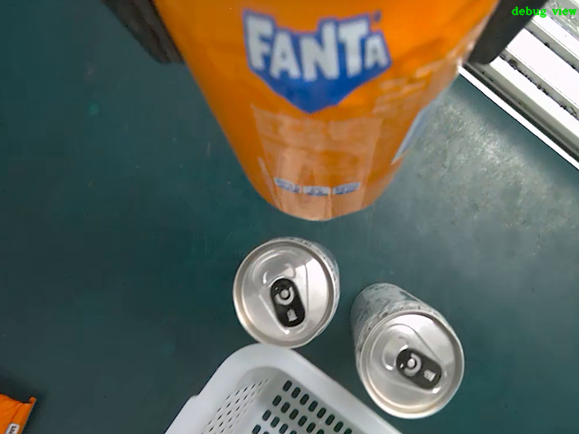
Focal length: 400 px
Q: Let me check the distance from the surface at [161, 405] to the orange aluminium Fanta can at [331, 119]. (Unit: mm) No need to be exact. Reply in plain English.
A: As the crow flies, the surface at [161, 405] to the orange aluminium Fanta can at [331, 119] is 371 millimetres.
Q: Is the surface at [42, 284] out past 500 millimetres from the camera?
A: no
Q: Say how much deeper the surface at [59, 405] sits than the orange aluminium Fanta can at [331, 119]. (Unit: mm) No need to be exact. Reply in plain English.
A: Measured from the camera, the surface at [59, 405] sits behind the orange aluminium Fanta can at [331, 119] by 312 millimetres.
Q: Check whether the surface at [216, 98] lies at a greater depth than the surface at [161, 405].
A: no
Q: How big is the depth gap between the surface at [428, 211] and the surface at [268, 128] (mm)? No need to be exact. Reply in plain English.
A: Relative to the camera, the surface at [428, 211] is deeper than the surface at [268, 128] by 260 millimetres.
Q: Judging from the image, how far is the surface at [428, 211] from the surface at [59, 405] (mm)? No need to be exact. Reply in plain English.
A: The surface at [428, 211] and the surface at [59, 405] sit about 382 millimetres from each other.
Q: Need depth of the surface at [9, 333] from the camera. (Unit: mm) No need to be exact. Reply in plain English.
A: By my estimate, the surface at [9, 333] is 396 millimetres from the camera.
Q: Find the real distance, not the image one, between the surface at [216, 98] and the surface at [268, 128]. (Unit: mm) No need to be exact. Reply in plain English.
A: The estimated distance from the surface at [268, 128] to the surface at [216, 98] is 15 millimetres.
